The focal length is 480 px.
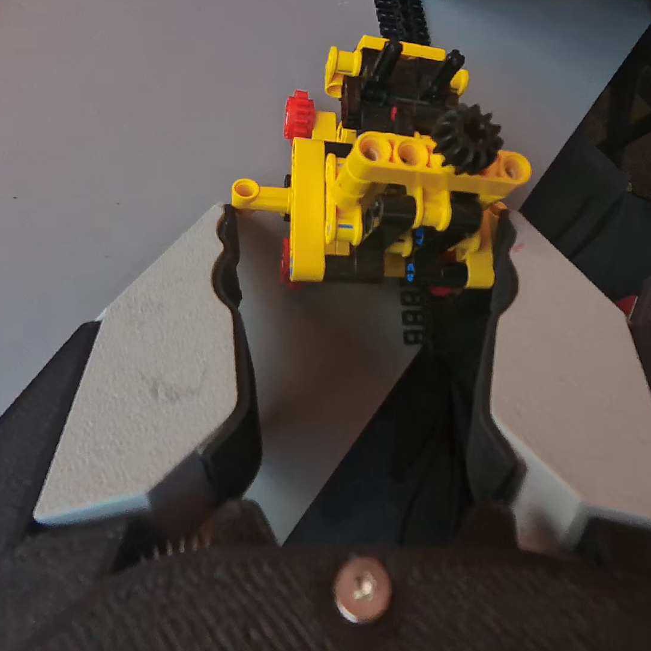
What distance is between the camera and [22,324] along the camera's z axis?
136mm

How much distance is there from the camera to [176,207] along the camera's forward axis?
0.491 feet

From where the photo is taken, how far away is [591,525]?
0.062 meters

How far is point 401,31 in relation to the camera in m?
0.176

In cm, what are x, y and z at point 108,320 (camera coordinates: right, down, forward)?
(-3.9, -0.2, 9.4)

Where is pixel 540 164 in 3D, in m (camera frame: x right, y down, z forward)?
(0.092, -0.069, 0.189)

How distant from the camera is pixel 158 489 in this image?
6.9 cm

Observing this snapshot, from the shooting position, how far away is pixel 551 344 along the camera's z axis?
0.271ft

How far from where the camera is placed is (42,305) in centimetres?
13.8

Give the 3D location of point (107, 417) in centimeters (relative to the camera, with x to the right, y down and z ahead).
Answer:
(-3.2, 1.2, 7.8)

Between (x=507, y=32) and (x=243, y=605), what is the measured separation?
0.230m

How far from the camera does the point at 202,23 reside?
0.517 ft

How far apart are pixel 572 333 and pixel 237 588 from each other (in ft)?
0.216

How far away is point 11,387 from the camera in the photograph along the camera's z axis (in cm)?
13.4
